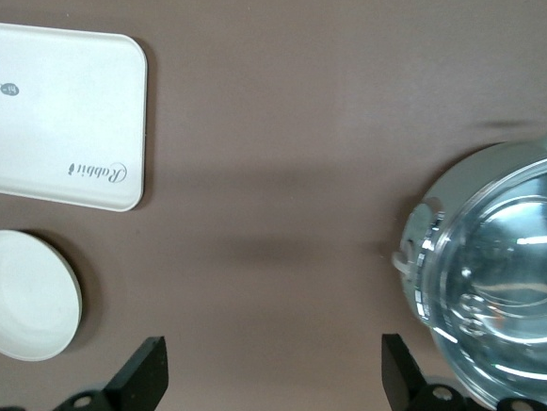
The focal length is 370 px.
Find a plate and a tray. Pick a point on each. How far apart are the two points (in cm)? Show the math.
Plate: pixel (38, 292), depth ≈ 53.6 cm
Tray: pixel (72, 87), depth ≈ 46.3 cm
Difference across the image ≈ 29.6 cm
Depth difference = 53.6 - 46.3 = 7.3 cm
Total distance = sqrt(difference across the image^2 + depth difference^2) = sqrt(29.6^2 + 7.3^2) = 30.5 cm
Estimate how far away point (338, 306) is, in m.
0.461
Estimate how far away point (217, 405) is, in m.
0.522
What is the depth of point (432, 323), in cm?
32.3
